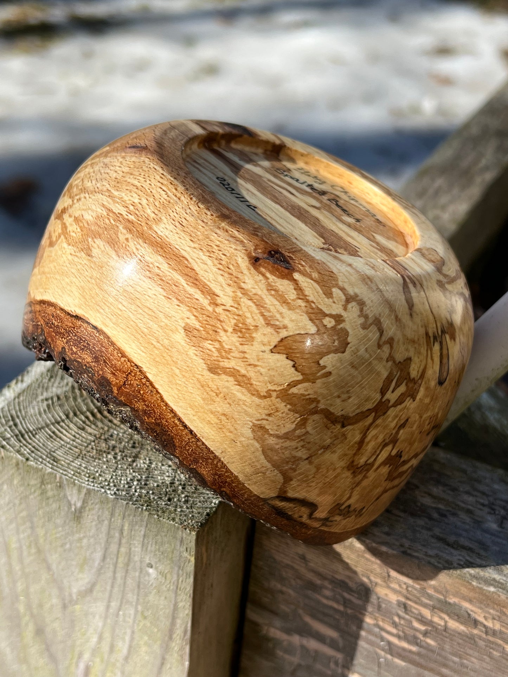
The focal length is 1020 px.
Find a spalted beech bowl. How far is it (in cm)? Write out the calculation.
Location: (257, 317)
Edges: (67, 188), (429, 438)
Size in the image = sqrt((429 - 67)**2 + (438 - 188)**2) = 440 px
Actual size ~ 13.5 cm
Depth = focal length * actual size / size in the image = 1020 * 13.5 / 440 = 31.3 cm
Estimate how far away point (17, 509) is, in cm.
37.5
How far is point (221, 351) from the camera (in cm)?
29.7
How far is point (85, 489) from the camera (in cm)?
35.5
